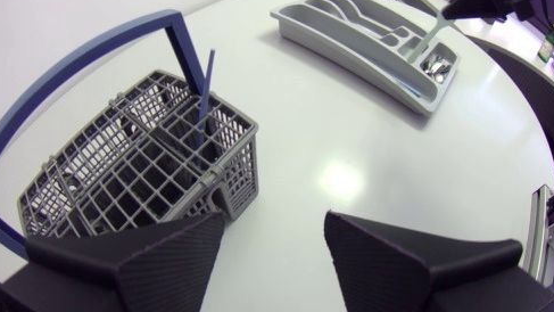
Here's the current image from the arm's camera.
depth from camera for the basket seen at x=137, y=156
Reply in plain English.

Depth: 18.4 cm.

depth from camera for point x=433, y=131
Reply in plain English.

Depth: 36.5 cm.

depth from camera for point x=290, y=269
Reply in plain English.

Depth: 25.3 cm.

